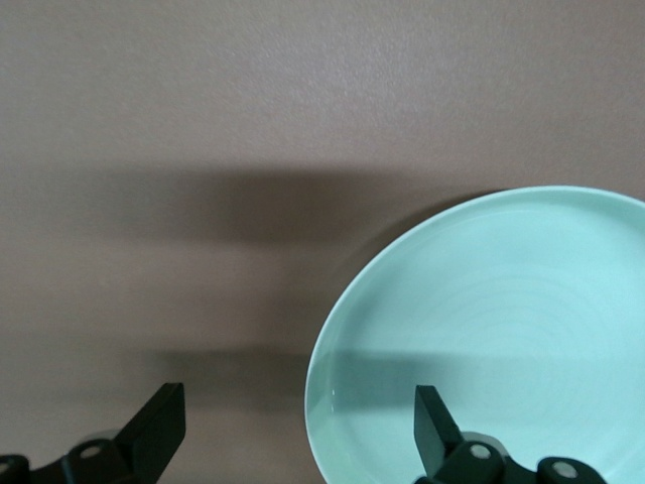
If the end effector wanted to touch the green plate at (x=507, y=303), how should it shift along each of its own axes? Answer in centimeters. 8.8 to the right / 3.8 up / 0.6 forward
